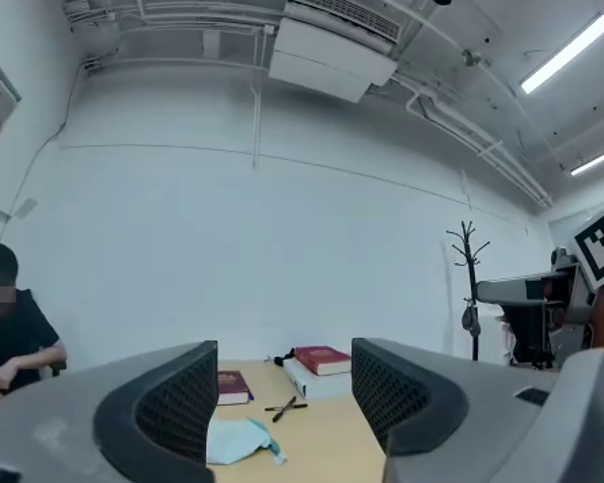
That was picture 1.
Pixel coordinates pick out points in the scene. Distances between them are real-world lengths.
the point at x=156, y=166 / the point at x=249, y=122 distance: 761mm
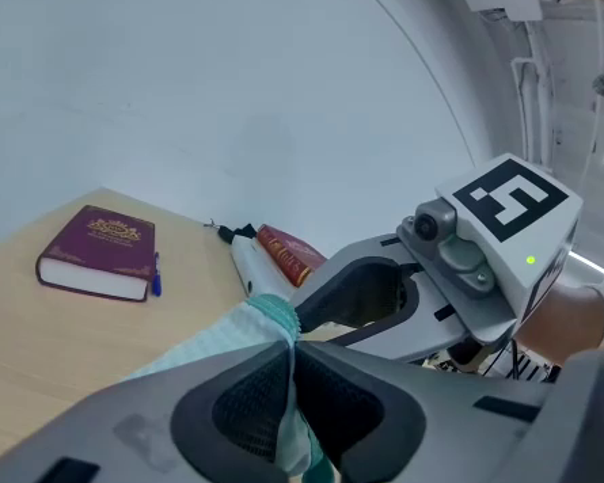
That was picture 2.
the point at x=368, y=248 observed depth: 156mm
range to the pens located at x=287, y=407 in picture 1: 541mm
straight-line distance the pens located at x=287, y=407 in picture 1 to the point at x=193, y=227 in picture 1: 1038mm
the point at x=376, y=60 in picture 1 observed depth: 1255mm
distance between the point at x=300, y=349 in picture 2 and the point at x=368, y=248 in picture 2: 91mm
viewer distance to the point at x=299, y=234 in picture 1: 1337mm
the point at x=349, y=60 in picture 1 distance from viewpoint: 1273mm
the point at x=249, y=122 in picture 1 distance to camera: 1434mm
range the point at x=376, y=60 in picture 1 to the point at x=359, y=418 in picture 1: 2111mm
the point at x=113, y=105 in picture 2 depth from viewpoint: 422mm
